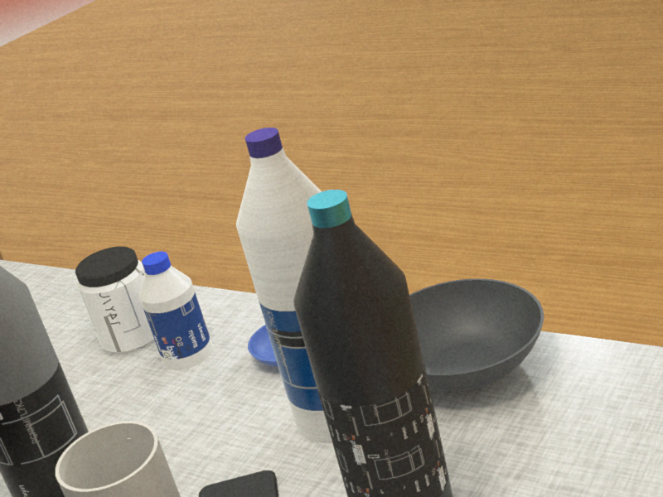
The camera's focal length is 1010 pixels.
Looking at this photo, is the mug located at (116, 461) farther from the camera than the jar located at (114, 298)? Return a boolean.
false
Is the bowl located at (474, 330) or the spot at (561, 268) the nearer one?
The bowl located at (474, 330) is nearer the lens.
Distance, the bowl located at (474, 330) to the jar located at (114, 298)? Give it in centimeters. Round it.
Estimated: 42 centimetres.
